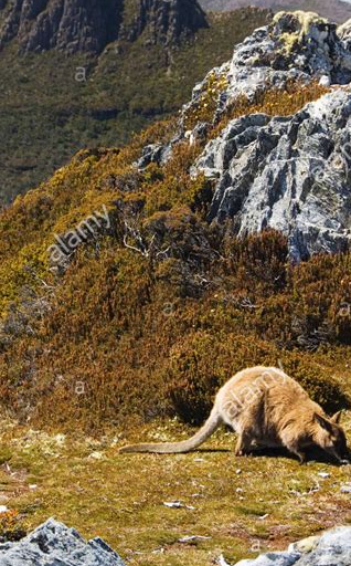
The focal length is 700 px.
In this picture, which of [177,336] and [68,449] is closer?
[68,449]

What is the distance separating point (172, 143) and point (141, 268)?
861 centimetres

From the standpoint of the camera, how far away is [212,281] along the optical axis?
19124mm

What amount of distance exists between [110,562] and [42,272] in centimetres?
1536

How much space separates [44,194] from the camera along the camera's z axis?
28.4 meters

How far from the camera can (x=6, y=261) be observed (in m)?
24.7

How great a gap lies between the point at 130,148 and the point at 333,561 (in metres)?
25.2

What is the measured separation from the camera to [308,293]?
1819 centimetres

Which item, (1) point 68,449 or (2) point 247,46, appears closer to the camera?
(1) point 68,449

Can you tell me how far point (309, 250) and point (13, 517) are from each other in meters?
11.5

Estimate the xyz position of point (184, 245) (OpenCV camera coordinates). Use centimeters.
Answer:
(26, -105, 1991)

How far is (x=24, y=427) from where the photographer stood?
15.7 metres

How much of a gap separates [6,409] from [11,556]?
10.6m

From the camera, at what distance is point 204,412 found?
15.1m

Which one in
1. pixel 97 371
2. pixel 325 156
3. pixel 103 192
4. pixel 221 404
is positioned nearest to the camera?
pixel 221 404

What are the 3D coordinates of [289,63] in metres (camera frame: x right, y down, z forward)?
(4.72, -9.06, 28.90)

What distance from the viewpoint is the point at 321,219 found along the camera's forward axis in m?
19.5

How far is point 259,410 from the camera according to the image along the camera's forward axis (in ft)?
42.8

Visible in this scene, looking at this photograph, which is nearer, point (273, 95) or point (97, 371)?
point (97, 371)

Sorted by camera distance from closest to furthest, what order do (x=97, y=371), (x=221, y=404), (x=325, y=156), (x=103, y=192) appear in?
1. (x=221, y=404)
2. (x=97, y=371)
3. (x=325, y=156)
4. (x=103, y=192)

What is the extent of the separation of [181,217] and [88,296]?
3675mm

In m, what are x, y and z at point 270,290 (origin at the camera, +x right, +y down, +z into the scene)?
(2.53, 0.18, 18.74)

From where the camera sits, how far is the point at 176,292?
61.8ft
